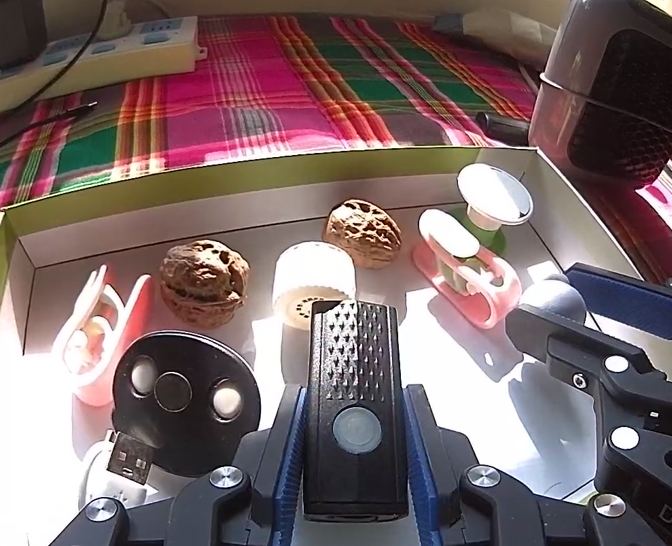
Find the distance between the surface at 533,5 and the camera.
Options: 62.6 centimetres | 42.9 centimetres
42.9 centimetres
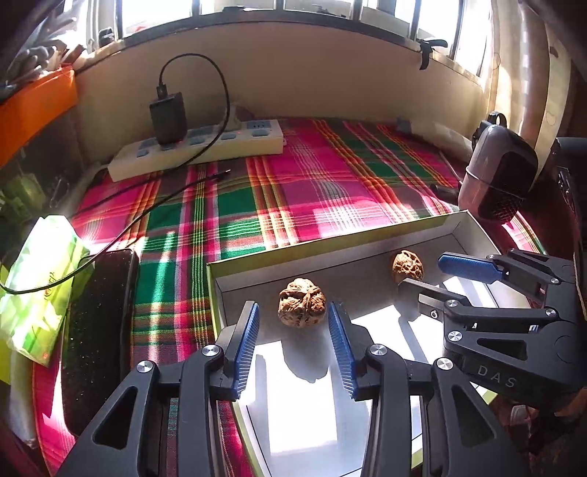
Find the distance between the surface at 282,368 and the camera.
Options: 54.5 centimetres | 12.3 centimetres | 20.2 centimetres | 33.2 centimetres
12.3 centimetres
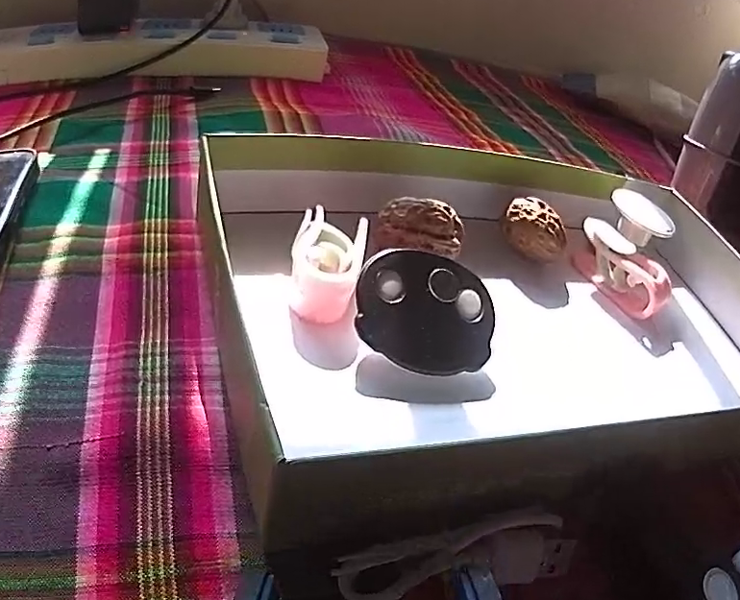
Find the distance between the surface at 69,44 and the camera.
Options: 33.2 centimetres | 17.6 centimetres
33.2 centimetres
